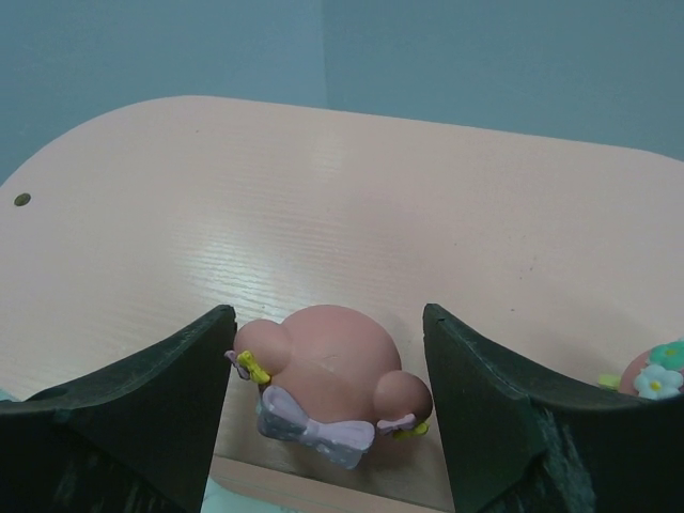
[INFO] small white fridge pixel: Not in this picture.
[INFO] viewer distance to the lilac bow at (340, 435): 108 mm.
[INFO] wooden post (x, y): Not in the image.
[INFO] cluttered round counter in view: No.
